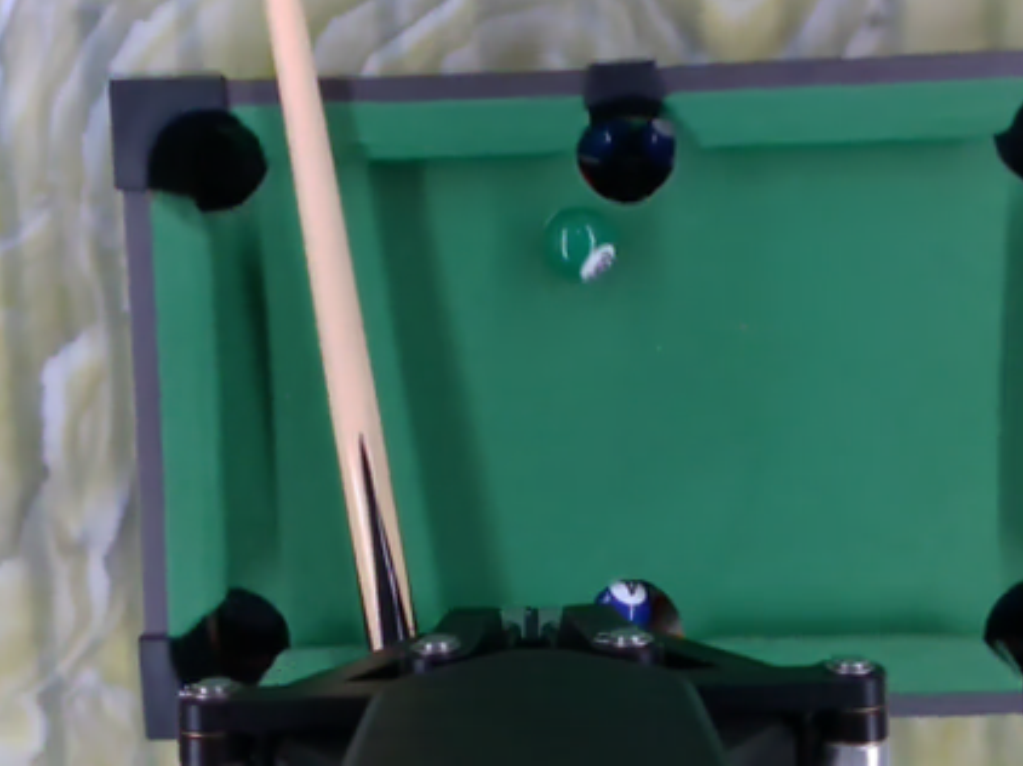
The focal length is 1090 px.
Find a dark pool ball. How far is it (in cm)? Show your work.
Pixel: (624, 144)
Opposite edges: (578, 159), (672, 159)
Size in pixels = 672 - 578 = 94 px
True size ~ 3.6 cm
Distance = focal length * true size / size in pixels = 1090 * 3.6 / 94 = 41.7 cm
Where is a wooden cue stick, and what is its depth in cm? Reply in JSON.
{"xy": [328, 258], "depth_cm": 36.4}
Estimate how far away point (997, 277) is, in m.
0.389
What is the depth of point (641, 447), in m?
0.399
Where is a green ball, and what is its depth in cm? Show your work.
Pixel: (583, 243)
Opposite edges: (580, 209), (580, 282)
Size in pixels = 282 - 209 = 73 px
True size ~ 2.5 cm
Distance = focal length * true size / size in pixels = 1090 * 2.5 / 73 = 37.3 cm
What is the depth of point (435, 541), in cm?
40.4
